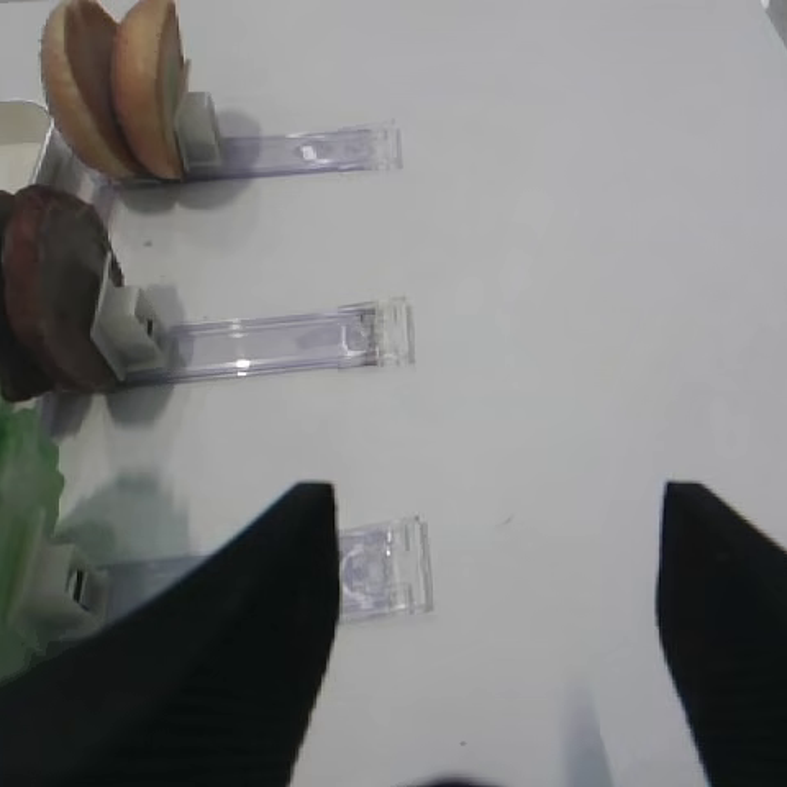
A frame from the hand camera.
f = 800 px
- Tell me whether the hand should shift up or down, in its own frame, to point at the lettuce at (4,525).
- Move down.
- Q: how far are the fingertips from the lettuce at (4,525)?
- About 7.2 in from the lettuce at (4,525).
